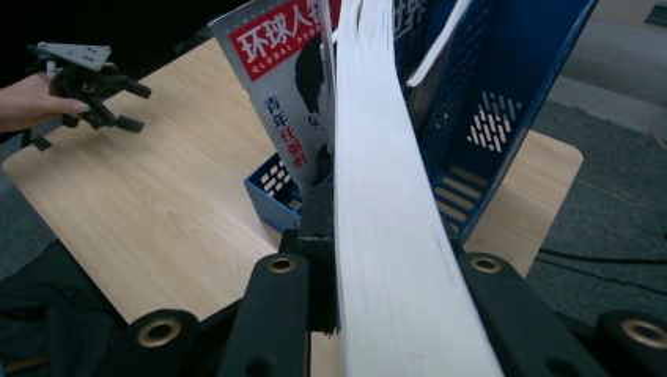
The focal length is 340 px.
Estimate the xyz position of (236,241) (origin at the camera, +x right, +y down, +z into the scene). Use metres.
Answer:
(-0.133, 0.074, 0.475)

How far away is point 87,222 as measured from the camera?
1.688ft

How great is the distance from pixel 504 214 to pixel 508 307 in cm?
45.6

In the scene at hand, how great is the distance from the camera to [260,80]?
1.163 ft

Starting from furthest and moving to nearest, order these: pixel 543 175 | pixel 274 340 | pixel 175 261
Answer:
1. pixel 543 175
2. pixel 175 261
3. pixel 274 340

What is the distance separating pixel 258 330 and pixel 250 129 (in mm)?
583

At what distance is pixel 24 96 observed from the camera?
0.498 meters

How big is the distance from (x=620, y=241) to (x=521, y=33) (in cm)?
105.9

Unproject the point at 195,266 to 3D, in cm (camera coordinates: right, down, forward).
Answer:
(-18.3, 10.5, 45.6)

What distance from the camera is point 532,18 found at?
0.335 m

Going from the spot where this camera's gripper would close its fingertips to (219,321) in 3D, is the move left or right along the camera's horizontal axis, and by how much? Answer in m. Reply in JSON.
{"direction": "left", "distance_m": 0.032}

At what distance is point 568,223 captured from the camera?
1112mm

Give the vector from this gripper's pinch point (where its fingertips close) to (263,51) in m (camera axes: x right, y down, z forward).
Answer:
(-0.079, -0.147, 0.236)

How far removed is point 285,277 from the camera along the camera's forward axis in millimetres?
71

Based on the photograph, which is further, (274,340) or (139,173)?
(139,173)

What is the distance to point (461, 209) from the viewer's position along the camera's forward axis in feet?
1.559

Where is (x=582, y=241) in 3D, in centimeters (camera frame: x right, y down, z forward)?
(79.3, 16.9, 107.4)

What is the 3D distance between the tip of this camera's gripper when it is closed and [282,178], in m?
0.385

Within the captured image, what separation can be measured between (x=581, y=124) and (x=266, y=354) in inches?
66.46

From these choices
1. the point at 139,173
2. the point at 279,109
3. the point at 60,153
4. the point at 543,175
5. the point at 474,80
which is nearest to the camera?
the point at 279,109

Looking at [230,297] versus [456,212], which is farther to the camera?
[456,212]

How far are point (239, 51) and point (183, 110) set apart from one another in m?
0.383

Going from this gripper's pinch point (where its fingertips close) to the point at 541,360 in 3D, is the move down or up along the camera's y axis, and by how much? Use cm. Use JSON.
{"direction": "down", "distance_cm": 1.9}

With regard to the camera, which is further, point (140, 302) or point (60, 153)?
point (60, 153)

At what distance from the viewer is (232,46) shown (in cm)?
32.5

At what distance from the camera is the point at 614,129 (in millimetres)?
1342

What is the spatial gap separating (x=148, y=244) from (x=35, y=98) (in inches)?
10.98
